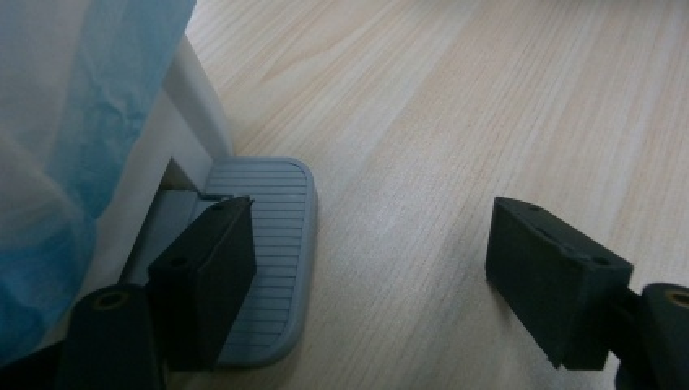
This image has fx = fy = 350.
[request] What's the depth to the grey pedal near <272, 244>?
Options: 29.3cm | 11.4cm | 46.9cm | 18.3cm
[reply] 11.4cm
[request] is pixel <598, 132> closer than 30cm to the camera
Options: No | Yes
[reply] Yes
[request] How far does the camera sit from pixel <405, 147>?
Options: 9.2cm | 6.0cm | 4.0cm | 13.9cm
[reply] 13.9cm
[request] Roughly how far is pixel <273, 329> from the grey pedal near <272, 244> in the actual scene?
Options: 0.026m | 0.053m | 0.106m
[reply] 0.026m
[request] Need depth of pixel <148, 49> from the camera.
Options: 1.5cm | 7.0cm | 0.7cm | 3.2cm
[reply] 7.0cm
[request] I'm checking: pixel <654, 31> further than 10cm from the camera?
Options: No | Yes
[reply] Yes
